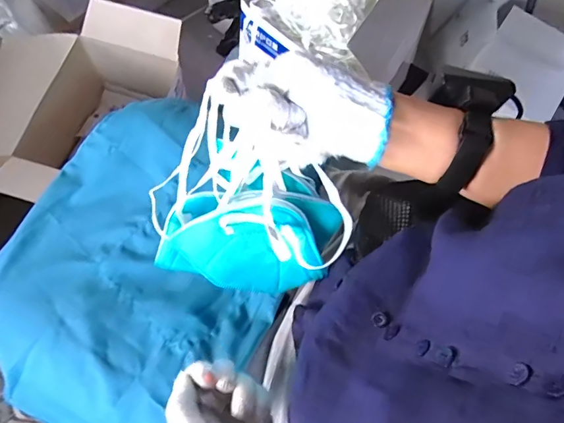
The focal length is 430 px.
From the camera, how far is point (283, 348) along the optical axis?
413 mm

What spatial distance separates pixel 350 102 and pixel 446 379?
209 millimetres

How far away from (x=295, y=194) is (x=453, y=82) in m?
0.166

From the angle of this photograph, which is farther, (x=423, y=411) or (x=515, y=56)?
(x=515, y=56)

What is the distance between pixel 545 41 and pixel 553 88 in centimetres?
12.0

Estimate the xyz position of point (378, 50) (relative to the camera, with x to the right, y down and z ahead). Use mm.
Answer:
(176, -294, 781)

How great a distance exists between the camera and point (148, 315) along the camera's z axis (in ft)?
1.489

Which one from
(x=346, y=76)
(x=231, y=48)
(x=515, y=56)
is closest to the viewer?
(x=346, y=76)

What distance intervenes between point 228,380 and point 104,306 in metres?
0.190

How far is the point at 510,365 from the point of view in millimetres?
221

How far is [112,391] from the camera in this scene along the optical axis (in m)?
0.424

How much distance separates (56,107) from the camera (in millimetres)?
770

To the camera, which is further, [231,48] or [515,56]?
[515,56]

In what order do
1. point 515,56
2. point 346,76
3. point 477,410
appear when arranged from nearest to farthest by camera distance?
point 477,410 < point 346,76 < point 515,56

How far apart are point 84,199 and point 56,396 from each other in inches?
8.65

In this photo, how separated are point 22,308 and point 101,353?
11.0 centimetres

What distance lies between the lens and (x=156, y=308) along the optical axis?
45.7 centimetres

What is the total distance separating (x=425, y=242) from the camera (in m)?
0.347

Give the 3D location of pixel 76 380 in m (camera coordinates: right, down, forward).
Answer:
(-0.210, 0.172, 0.437)

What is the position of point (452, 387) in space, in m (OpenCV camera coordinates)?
(0.093, 0.096, 0.234)

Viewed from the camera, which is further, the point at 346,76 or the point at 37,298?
the point at 37,298

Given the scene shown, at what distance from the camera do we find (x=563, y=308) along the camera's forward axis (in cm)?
20.9

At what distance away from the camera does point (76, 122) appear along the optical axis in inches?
31.74
